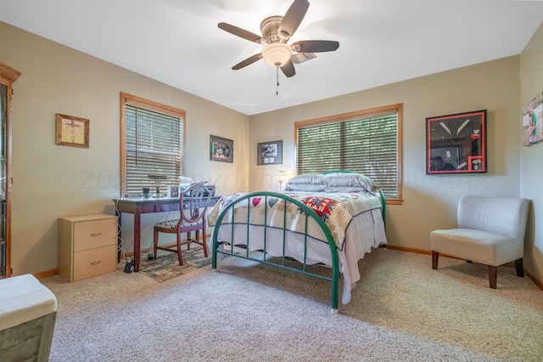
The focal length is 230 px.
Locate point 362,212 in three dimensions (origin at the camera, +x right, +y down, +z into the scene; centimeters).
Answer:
(90, 31, 231)

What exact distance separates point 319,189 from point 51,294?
2.81 meters

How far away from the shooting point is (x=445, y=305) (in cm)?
181

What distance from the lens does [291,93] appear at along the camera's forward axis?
3.79m

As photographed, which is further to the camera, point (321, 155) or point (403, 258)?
point (321, 155)

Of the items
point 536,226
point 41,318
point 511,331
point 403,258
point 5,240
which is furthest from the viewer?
point 403,258

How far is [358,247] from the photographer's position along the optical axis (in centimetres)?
200

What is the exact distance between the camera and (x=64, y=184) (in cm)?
246

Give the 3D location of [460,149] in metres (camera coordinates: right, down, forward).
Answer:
(2.36, -0.40, 2.91)

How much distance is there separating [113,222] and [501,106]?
4.56 m

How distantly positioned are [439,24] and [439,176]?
1798 mm

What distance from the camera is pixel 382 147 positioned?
354cm

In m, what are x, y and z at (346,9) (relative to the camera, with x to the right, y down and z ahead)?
(0.63, -1.44, 1.97)

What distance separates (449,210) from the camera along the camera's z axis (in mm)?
3023

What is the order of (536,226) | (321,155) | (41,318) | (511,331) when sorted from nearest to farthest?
(41,318)
(511,331)
(536,226)
(321,155)

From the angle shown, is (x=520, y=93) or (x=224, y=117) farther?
(x=224, y=117)

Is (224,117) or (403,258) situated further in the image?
(224,117)

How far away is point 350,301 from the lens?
1888 millimetres

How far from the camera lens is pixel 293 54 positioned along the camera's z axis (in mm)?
2359

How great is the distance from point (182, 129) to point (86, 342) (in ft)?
9.43

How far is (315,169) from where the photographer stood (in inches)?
165

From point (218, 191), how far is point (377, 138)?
9.21ft

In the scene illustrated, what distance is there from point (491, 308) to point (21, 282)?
9.93 feet
